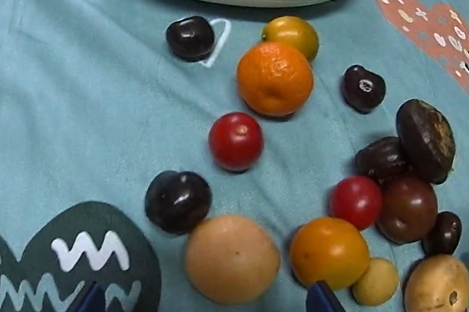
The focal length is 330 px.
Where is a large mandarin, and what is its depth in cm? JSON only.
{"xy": [275, 78], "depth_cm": 16.8}
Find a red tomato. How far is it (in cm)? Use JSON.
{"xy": [236, 140], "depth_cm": 16.3}
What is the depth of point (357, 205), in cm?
15.9
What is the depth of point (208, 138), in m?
0.189
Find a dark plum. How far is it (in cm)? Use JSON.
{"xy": [178, 200], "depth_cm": 15.1}
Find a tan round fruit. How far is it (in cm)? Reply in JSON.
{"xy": [231, 260], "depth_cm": 14.2}
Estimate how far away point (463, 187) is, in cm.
19.4
